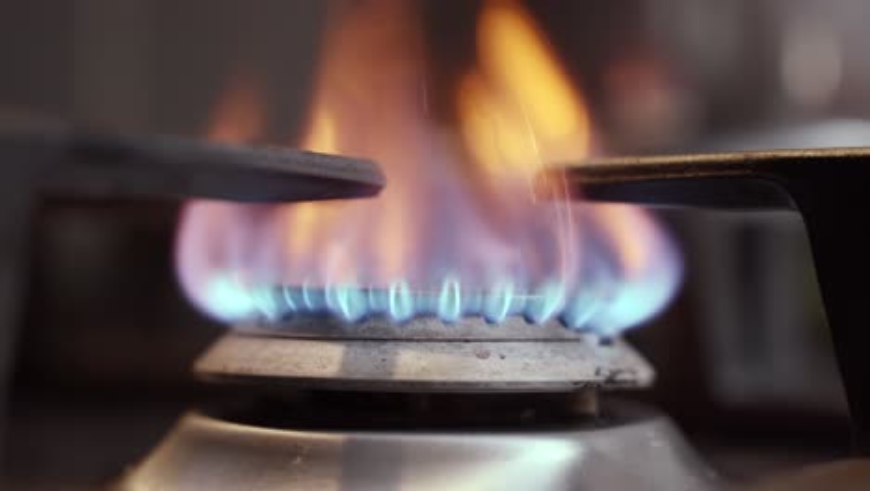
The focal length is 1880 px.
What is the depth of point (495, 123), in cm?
35.1
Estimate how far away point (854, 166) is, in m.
0.277
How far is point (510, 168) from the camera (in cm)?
33.8
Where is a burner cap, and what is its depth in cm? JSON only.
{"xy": [426, 359], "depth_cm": 28.4}
